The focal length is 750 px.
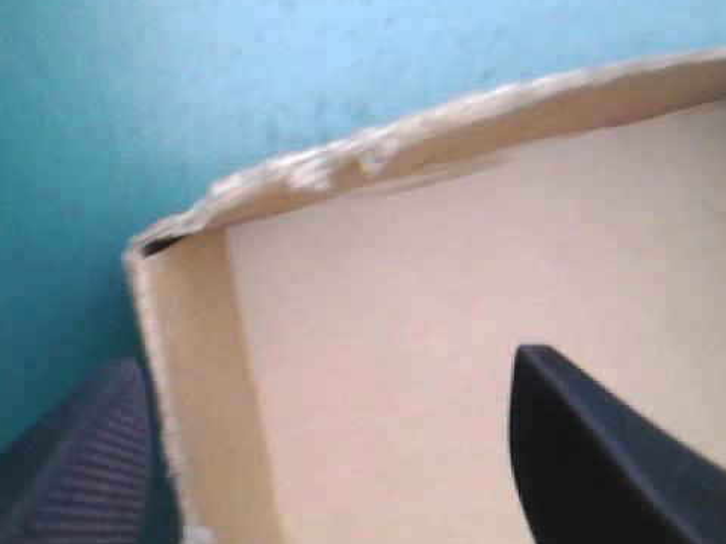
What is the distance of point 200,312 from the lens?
20.5 cm

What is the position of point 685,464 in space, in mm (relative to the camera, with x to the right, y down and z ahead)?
(35, 21, 86)

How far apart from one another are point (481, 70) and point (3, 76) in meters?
0.160

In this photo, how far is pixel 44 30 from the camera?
0.763ft

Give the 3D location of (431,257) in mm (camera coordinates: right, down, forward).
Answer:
(24, -5, 267)

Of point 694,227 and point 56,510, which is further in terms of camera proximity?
point 694,227

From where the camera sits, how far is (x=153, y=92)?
24.2 centimetres

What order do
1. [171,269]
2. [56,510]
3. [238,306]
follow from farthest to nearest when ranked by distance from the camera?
[238,306]
[171,269]
[56,510]

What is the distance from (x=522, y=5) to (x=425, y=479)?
0.567ft

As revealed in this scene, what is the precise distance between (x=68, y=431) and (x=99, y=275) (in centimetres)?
16.4

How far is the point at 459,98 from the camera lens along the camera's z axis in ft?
0.855

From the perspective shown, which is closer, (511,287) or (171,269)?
(171,269)

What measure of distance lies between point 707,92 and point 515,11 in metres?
0.068

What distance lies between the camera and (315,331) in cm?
26.3

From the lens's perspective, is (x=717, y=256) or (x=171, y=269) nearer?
(x=171, y=269)

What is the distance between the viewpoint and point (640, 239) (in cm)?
28.2

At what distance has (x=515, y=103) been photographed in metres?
0.176

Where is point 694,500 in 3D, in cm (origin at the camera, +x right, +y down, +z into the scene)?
(3.3, 2.2, 7.9)

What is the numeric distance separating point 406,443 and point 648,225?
11.9cm

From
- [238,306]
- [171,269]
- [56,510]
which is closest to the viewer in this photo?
[56,510]

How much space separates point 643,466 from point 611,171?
0.208 metres

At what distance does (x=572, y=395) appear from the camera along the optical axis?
0.101 metres

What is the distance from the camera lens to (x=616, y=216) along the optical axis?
0.914 ft
